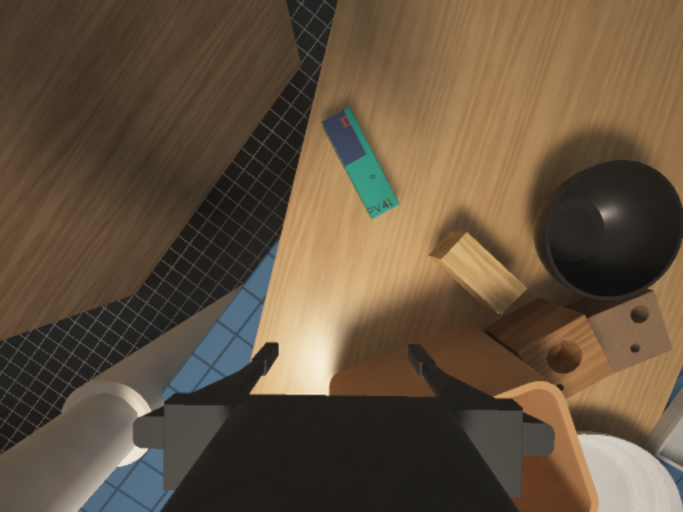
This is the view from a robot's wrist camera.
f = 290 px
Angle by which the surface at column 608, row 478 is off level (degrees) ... 0
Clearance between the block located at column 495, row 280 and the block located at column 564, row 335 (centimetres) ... 2
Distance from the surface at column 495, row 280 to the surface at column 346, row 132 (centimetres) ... 18
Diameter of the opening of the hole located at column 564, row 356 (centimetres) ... 3
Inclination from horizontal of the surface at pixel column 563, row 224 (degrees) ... 0
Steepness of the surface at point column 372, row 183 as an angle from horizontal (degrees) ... 0
